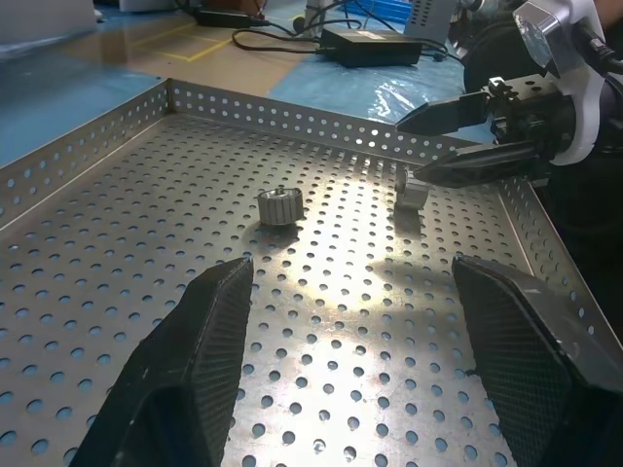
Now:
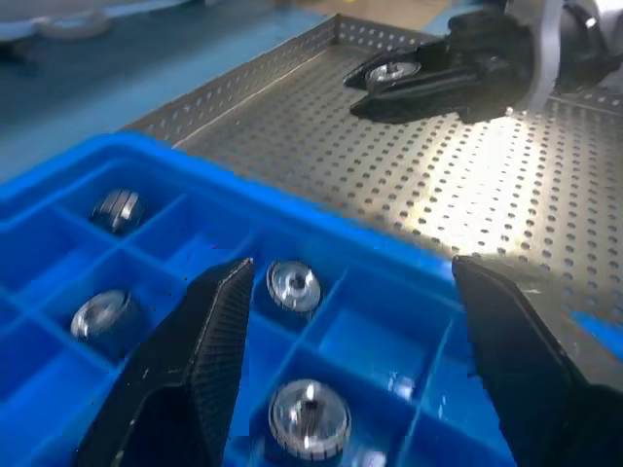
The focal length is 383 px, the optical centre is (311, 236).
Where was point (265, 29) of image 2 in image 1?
[77, 97]
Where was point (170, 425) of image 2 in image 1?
on the gripper
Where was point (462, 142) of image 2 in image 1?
[336, 234]
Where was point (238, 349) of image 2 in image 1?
on the gripper
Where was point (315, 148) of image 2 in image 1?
[142, 274]
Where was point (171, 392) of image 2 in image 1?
on the gripper
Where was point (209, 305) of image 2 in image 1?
on the gripper
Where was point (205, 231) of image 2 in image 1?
out of view
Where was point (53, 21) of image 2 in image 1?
out of view
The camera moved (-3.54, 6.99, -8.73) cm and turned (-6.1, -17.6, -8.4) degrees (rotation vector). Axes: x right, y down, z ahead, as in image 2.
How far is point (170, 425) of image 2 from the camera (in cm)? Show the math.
In image 1: it moves with the camera, so can't triangulate
Depth by eye ~ 6.2 cm
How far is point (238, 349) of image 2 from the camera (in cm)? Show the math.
In image 1: it moves with the camera, so can't triangulate
Depth by eye ~ 8.8 cm
